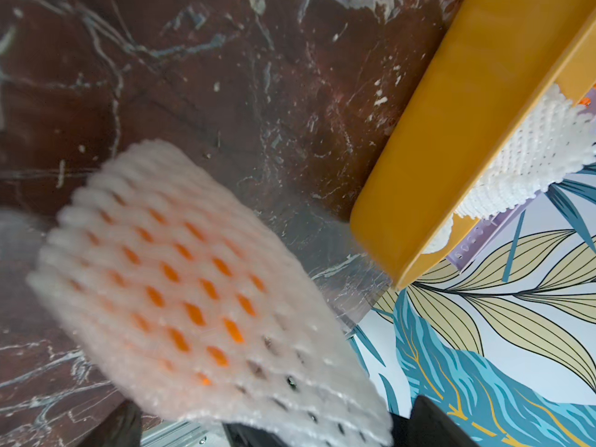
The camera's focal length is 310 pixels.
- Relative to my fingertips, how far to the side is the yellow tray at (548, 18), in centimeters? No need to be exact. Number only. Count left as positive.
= -13
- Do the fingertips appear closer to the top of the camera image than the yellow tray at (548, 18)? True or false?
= false
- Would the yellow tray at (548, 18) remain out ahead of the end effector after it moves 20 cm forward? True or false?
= false
